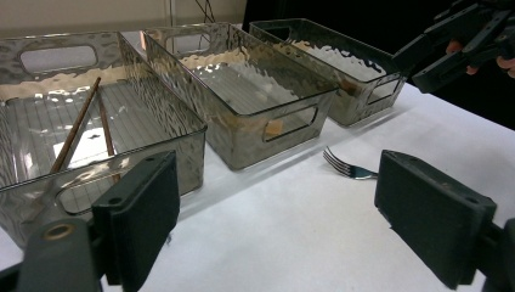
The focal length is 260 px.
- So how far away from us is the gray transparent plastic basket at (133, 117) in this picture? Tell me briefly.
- I'd estimate 34.5cm.
